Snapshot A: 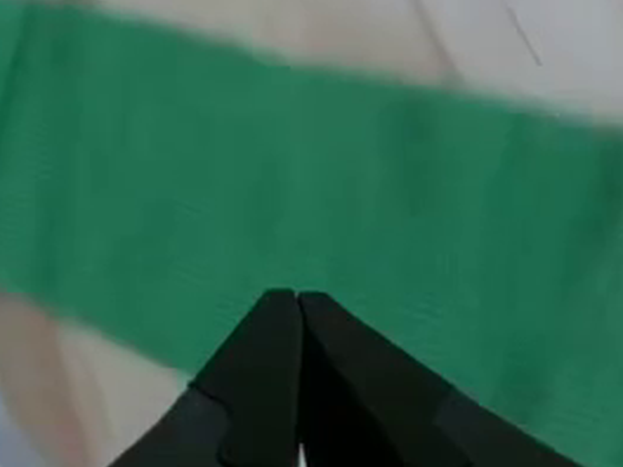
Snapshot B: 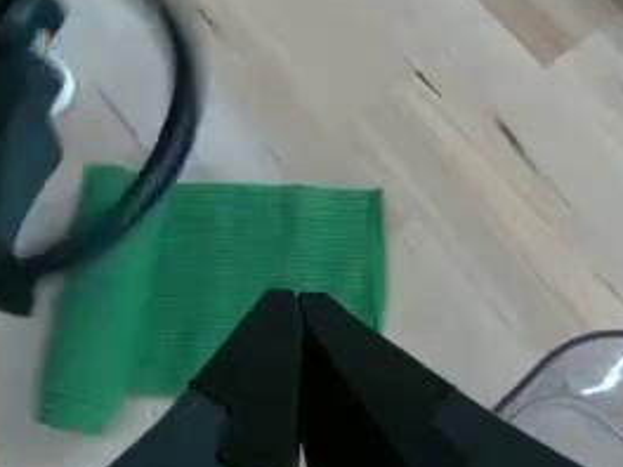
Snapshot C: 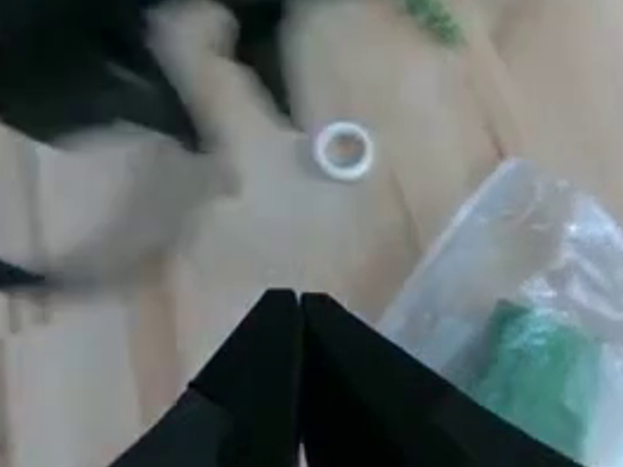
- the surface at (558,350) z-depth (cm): 41.7
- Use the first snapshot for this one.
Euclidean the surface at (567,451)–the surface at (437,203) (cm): 6.7
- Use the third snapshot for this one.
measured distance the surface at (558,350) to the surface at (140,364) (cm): 23.1
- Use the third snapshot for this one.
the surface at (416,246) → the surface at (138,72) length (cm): 26.1
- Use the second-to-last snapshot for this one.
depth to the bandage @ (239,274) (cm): 35.2
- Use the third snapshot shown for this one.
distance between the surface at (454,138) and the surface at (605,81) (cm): 10.0
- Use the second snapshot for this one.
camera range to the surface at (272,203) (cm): 35.9
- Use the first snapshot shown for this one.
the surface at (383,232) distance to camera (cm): 20.8
